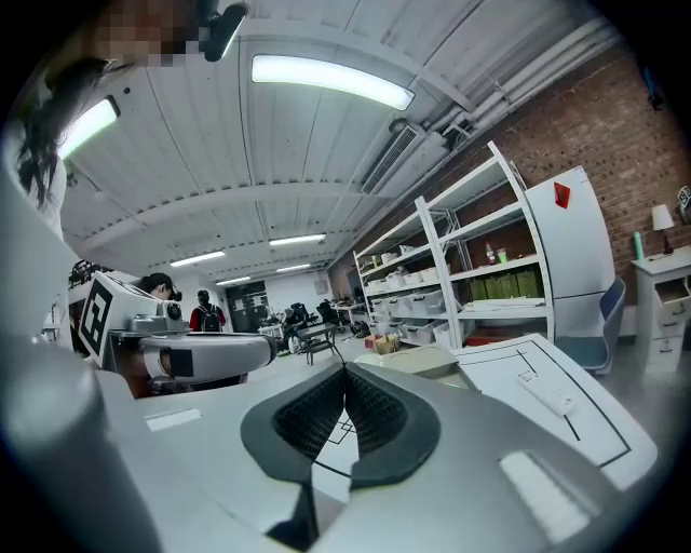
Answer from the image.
Give the depth of the surface at (339, 152) relative to the camera. Report lengths in feet.
6.0
Quick one: the surface at (428, 373) nearer the lens than the surface at (290, 218)? (yes/no)
Yes
Checking: how far is the surface at (434, 146) from the surface at (339, 152) (feet)?
3.9
Camera distance of the surface at (432, 175) (feet)?
6.7
How far into the scene is the surface at (241, 242), counting from the camera (feet)?
11.3
Determine the distance from the surface at (432, 175) to the surface at (290, 218). Report lengths in feet.
8.8
